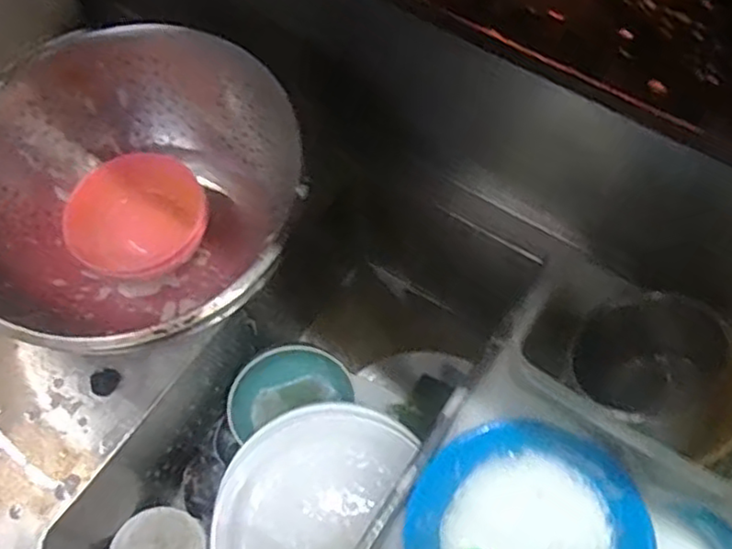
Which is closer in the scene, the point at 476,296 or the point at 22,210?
the point at 22,210

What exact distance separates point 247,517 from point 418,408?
0.232 m

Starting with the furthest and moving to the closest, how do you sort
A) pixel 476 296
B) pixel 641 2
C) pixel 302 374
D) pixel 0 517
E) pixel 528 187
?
pixel 476 296, pixel 528 187, pixel 302 374, pixel 0 517, pixel 641 2

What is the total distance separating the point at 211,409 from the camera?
782 mm

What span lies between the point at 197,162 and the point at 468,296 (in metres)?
0.491

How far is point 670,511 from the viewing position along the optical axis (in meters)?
0.588

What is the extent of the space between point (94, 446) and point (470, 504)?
363 millimetres

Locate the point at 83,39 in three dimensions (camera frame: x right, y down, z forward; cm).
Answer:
(-26.5, -21.7, 66.0)

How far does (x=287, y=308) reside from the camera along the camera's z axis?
864mm

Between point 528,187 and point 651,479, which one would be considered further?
point 528,187

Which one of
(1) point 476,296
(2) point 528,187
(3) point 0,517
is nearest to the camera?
(3) point 0,517

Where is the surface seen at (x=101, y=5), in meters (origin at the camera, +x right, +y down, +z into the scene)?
(-0.331, -0.332, 0.885)

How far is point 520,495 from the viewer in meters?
0.621

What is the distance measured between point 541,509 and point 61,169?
0.592 m

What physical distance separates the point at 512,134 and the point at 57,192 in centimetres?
57.5

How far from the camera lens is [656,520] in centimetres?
59.0

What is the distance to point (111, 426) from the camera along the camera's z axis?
632mm

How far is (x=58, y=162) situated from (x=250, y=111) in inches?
8.21

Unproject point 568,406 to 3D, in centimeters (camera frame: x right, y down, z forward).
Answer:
(19.0, 12.5, 60.6)

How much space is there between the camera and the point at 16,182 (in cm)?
67.3

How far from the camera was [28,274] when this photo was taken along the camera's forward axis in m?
0.657

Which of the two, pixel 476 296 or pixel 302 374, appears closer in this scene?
pixel 302 374

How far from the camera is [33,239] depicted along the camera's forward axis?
2.208ft
